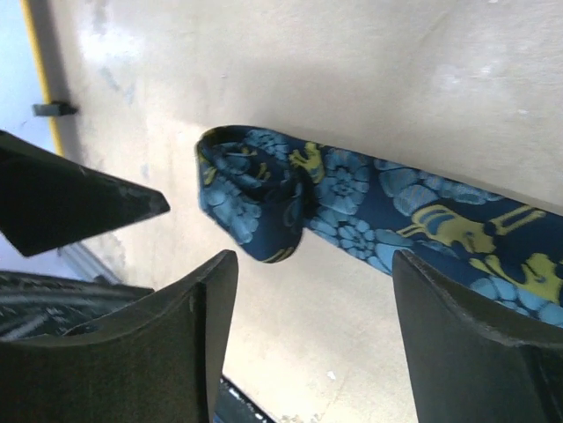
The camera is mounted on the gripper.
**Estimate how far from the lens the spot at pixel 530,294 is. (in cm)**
about 13.5cm

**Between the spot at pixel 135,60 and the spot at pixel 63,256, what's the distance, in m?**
about 0.486m

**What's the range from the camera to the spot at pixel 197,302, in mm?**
about 102mm

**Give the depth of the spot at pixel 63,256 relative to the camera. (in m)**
about 0.695m

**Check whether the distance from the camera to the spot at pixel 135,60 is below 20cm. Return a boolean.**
false

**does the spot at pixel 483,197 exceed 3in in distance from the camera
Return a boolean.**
true

